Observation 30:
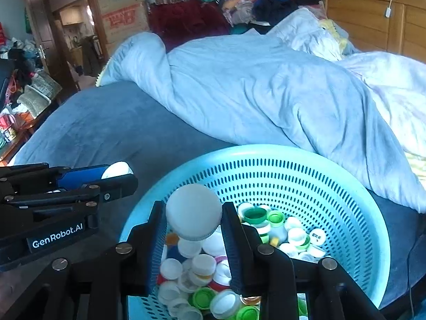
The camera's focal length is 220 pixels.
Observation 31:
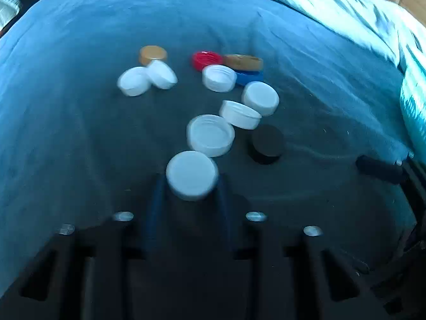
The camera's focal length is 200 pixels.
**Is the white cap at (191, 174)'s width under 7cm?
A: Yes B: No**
A

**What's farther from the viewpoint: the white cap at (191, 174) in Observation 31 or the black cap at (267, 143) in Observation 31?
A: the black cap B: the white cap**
A

